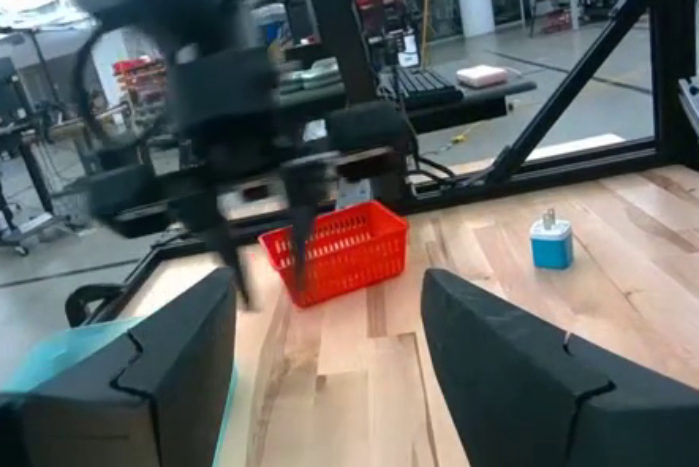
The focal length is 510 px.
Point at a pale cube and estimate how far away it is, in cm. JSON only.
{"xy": [551, 241], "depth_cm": 50.7}
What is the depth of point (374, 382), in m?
0.428
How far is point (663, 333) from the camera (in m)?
0.395
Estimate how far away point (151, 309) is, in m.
0.652
